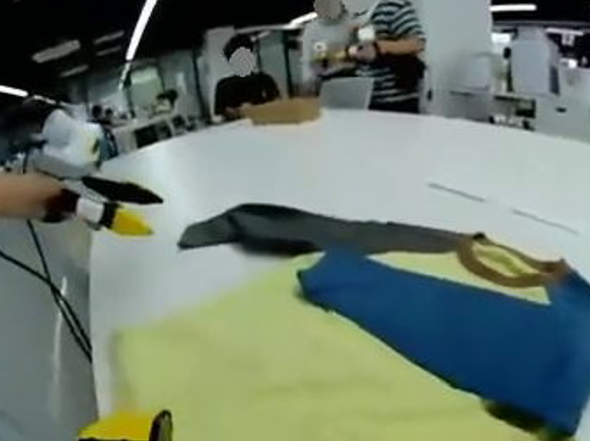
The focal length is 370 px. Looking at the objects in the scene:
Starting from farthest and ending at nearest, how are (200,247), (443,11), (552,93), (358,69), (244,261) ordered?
(443,11)
(552,93)
(358,69)
(200,247)
(244,261)

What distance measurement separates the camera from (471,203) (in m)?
0.518

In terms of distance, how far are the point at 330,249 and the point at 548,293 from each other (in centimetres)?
24.6

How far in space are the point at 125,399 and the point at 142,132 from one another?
514.6 centimetres

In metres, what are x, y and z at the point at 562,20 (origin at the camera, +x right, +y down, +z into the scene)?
(3.939, -3.344, 4.087)

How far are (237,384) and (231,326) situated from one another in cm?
7.7

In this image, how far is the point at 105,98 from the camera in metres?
4.889

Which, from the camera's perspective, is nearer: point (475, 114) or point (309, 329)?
point (309, 329)

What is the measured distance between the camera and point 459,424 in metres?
0.196

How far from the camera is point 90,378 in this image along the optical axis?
0.320 meters

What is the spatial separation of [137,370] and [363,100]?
5.263ft

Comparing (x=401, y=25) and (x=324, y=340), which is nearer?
(x=324, y=340)

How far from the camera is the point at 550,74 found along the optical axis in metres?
1.902

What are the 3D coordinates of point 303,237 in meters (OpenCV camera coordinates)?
(0.011, 0.022, 0.480)

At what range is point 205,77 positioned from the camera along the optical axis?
529.0cm

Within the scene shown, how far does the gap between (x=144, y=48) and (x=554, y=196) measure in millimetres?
5715

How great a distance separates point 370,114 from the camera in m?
1.501

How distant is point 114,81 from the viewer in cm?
487.4

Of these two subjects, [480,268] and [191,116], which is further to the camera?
[191,116]

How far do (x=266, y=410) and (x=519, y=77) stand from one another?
2641 mm

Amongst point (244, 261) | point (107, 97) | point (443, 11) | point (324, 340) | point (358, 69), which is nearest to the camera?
point (324, 340)

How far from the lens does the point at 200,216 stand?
2.154 feet

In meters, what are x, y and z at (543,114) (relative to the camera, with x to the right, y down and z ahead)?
(1.566, -0.736, 1.949)
